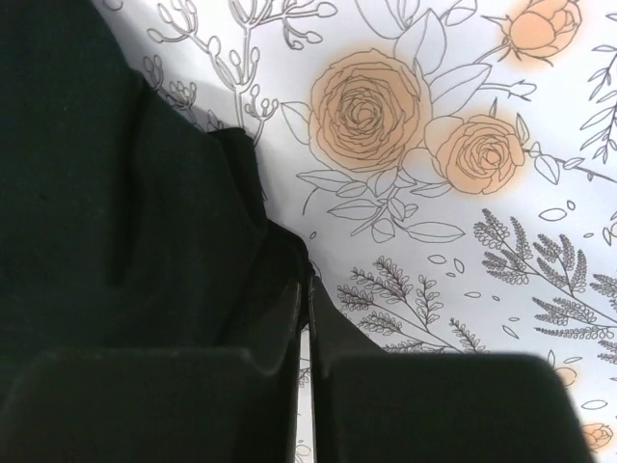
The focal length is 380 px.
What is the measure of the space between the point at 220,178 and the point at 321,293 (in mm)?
51

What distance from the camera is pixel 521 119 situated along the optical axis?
121 millimetres

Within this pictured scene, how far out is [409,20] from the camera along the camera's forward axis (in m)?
0.11

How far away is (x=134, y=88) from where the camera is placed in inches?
4.75

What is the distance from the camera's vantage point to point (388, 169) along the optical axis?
132mm

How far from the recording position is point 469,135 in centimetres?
12.4

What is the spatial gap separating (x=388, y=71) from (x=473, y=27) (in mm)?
27

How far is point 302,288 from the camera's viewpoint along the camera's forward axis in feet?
0.45

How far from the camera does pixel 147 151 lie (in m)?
0.13

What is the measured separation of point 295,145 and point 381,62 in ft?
0.12

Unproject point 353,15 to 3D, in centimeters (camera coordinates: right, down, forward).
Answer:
(1.4, -6.7, 11.5)

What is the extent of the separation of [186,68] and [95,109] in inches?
1.26

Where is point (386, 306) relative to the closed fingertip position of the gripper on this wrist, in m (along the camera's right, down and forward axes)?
(0.033, 0.009, 0.004)

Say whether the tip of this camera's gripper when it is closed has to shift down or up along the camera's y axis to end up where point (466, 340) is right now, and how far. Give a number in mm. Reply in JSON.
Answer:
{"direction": "down", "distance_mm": 24}

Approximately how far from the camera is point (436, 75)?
11.8cm

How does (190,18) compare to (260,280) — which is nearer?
(190,18)

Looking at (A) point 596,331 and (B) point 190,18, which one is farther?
(A) point 596,331

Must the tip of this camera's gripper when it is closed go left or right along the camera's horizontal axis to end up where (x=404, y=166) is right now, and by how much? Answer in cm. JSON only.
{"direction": "right", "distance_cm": 3.4}

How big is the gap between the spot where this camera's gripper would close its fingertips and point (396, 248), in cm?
3.8

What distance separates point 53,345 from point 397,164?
164 mm

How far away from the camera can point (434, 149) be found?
127 millimetres

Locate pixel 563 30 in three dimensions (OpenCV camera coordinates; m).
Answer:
(0.075, -0.060, 0.110)

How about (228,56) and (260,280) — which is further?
(260,280)

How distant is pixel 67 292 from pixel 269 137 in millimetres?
101

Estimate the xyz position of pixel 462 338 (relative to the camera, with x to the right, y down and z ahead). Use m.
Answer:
(0.063, 0.042, 0.155)
